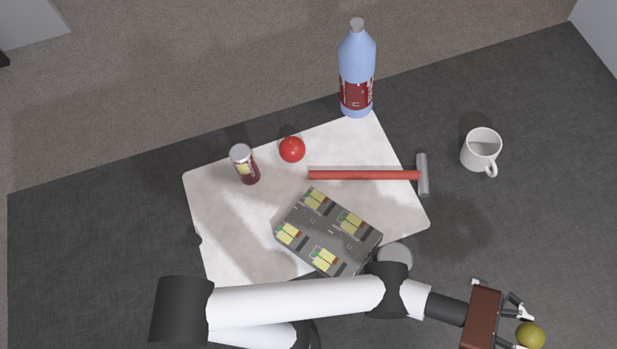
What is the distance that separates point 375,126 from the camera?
1.24 meters

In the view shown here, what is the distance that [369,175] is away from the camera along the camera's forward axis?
3.770ft

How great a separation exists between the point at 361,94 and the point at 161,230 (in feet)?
1.99

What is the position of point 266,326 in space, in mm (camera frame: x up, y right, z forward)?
(-251, -69, 760)

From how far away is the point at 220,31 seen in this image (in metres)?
2.45

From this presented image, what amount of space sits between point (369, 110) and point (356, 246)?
0.40 metres

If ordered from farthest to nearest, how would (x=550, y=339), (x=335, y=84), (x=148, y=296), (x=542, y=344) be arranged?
(x=335, y=84)
(x=148, y=296)
(x=550, y=339)
(x=542, y=344)

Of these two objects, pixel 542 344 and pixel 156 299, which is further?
pixel 542 344

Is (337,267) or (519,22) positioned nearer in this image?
(337,267)

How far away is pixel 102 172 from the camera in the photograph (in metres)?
1.25

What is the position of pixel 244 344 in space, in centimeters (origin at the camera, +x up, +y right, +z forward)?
(-26.8, -10.1, 72.8)

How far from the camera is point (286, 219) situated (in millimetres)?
1087

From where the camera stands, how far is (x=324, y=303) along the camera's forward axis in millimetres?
714

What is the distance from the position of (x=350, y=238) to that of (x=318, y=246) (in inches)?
2.97

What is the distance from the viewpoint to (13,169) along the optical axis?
217.6 centimetres

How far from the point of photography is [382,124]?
1239mm

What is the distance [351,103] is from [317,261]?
1.382ft

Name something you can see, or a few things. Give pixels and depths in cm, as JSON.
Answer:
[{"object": "box", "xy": [327, 235], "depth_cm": 106.0}, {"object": "hammer", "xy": [381, 174], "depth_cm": 114.6}, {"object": "bottle", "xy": [356, 70], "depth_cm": 107.2}, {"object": "can", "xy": [244, 163], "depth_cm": 108.5}]
